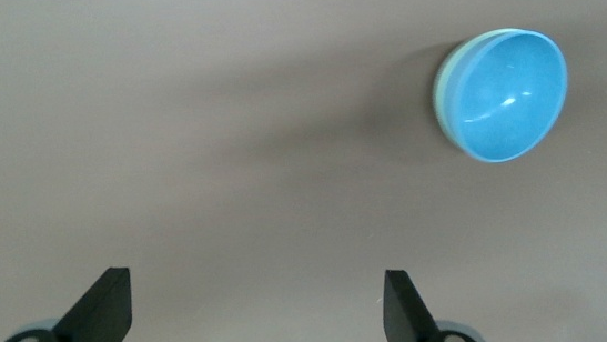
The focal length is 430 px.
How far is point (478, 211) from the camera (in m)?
0.531
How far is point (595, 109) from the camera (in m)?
0.502
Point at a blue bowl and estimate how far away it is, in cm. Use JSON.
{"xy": [501, 84], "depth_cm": 46.8}
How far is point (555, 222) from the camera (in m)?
0.544
